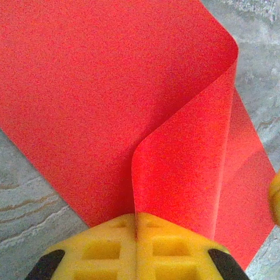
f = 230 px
Give me the difference in range between the surface at (x=271, y=38) and the red sheet seen at (x=88, y=99), the first being farther. Measure in meters.
0.05

How far does the camera sit from the surface at (x=209, y=110) (meters)?
0.11

Which one's further back, the surface at (x=133, y=186) or the surface at (x=126, y=254)?
surface at (x=133, y=186)

Which one's nearer, the surface at (x=87, y=140) or the surface at (x=244, y=147)?
surface at (x=87, y=140)

How far would I have to move to get from the surface at (x=90, y=37) to the surface at (x=133, y=186) in a straight line (meters)?
0.06

